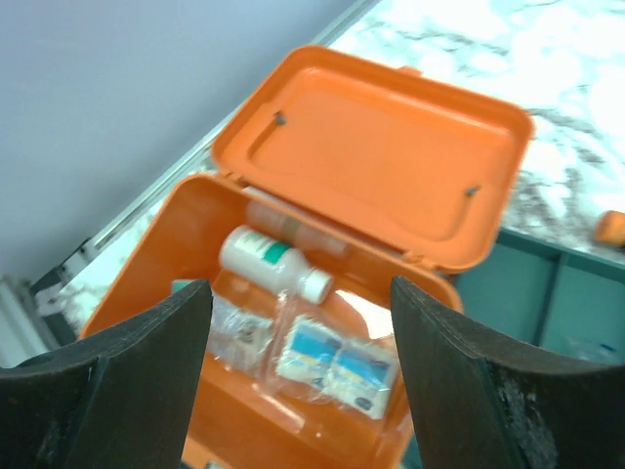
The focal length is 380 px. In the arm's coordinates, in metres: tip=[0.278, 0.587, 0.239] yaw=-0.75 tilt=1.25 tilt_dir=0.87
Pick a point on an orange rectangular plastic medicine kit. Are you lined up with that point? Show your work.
Orange rectangular plastic medicine kit: at (371, 147)
Going straight down, the gripper lands at: (344, 341)
Gap right in the picture ≈ 0.035 m
Gap up in the picture ≈ 0.149 m
Picture right, in the arm's axes = (cos(yaw), sin(yaw)) = (cos(-0.75), sin(-0.75)) = (0.732, -0.682)
Picture up, in the arm's axes = (-sin(yaw), cos(yaw)) = (0.682, 0.732)
Move = gap right × picture right + gap up × picture up = 0.035 × (0.732, -0.682) + 0.149 × (0.682, 0.732) = (0.127, 0.085) m
Target = tip + move = (0.278, 0.587) + (0.127, 0.085) = (0.405, 0.672) m
Distance to move = √(0.127² + 0.085²) = 0.153 m
Lined up (within 0.02 m)? 0.153 ≥ 0.02, so no
